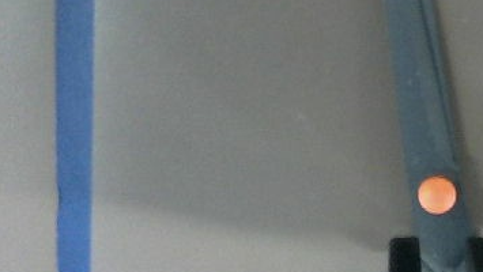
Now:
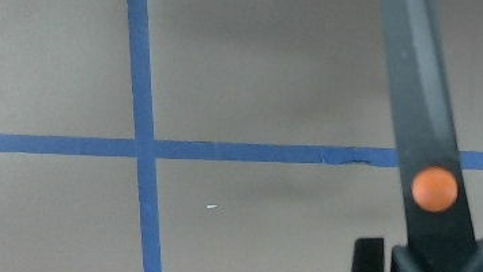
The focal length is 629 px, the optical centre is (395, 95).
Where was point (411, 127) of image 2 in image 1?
moved
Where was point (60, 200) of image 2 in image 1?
out of view
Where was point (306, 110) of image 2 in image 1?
out of view
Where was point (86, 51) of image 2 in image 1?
out of view
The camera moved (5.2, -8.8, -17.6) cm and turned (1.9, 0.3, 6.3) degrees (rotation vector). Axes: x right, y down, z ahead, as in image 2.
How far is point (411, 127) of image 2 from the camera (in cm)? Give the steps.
Match in image 1: it moved, so can't triangulate
Estimated depth: about 14.2 cm
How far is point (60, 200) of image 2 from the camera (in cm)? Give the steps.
Match in image 1: out of view, so can't triangulate
Estimated depth: about 34.2 cm
